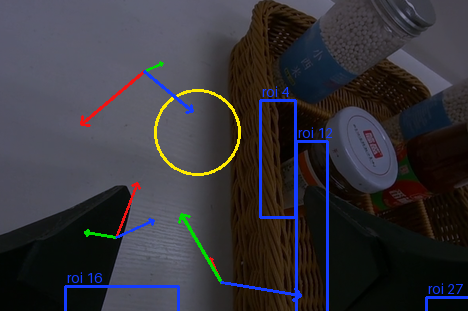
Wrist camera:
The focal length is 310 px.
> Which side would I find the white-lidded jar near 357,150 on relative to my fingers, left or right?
Right
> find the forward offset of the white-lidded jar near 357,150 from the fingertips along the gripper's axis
~48 millimeters
